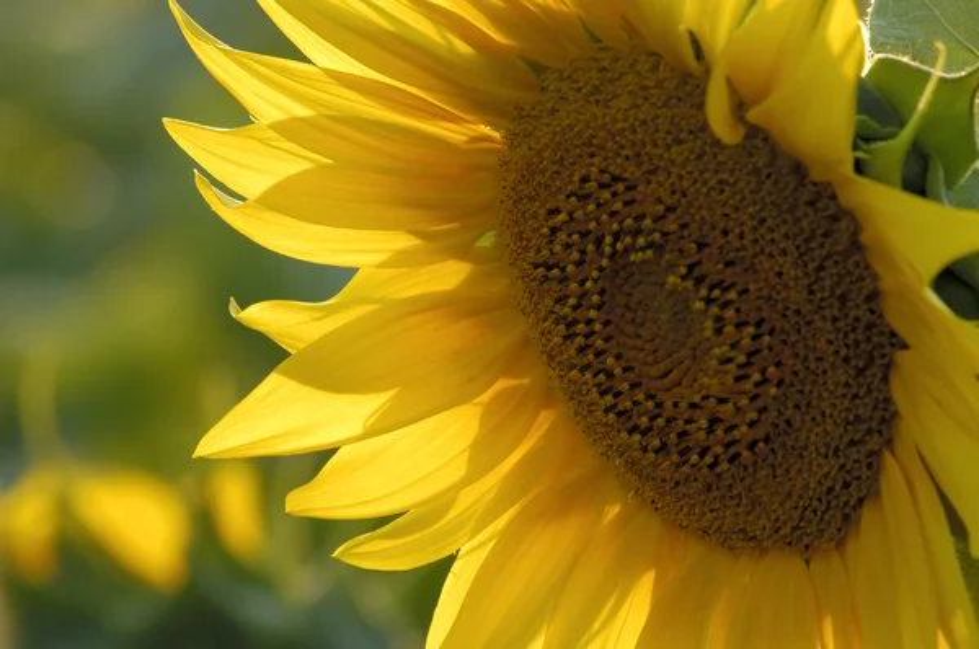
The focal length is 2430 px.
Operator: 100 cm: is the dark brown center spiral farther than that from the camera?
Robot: No
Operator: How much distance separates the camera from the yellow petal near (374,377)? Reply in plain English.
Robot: Seen from the camera, the yellow petal near (374,377) lies at a depth of 56.4 cm.
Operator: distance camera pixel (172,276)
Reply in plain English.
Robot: Pixel (172,276) sits 75.1 cm from the camera.
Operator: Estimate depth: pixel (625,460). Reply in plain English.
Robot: Pixel (625,460) is at a depth of 56.5 cm.
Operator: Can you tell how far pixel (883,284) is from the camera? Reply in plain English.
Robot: Pixel (883,284) appears at a camera distance of 50.2 cm.
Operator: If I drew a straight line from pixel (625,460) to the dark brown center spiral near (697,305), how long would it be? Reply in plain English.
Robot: Straight-line distance, pixel (625,460) to the dark brown center spiral near (697,305): 5.2 cm.
